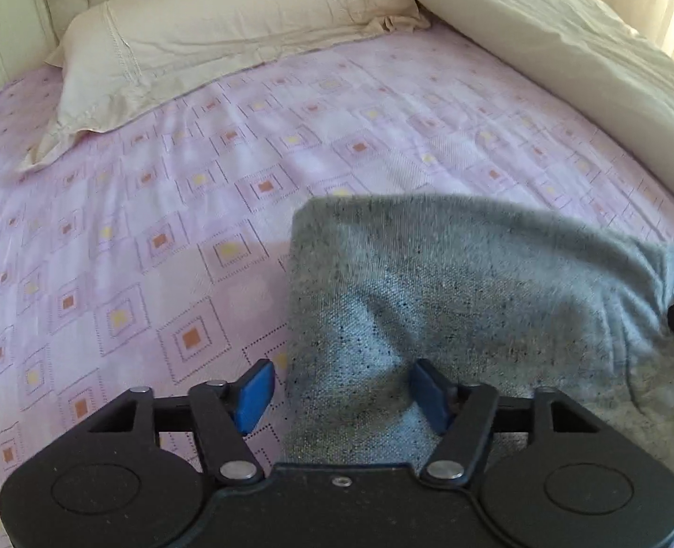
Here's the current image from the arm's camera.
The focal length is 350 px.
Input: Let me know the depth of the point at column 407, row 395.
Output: 12.8 cm
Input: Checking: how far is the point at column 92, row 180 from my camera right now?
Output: 26.7 cm
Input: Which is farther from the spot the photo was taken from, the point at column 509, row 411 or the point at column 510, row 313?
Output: the point at column 510, row 313
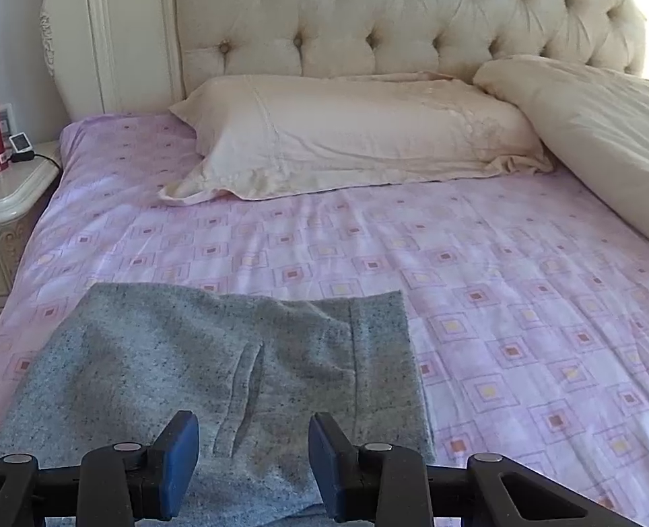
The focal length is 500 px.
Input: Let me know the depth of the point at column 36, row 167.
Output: 84.9 cm
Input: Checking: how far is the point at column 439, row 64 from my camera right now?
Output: 107.0 cm
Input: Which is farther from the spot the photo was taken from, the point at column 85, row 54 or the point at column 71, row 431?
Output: the point at column 85, row 54
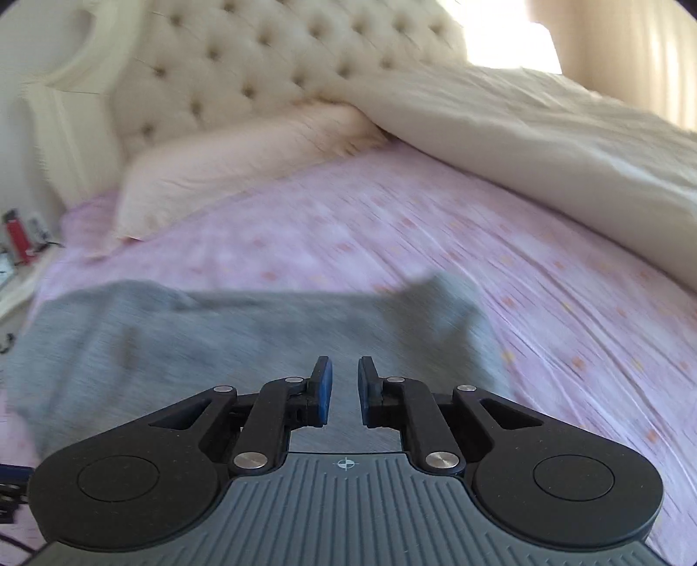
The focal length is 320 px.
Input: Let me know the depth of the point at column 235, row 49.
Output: 69.0 cm
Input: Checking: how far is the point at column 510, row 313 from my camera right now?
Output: 23.6 cm
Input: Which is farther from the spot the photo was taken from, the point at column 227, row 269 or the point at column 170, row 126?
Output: the point at column 170, row 126
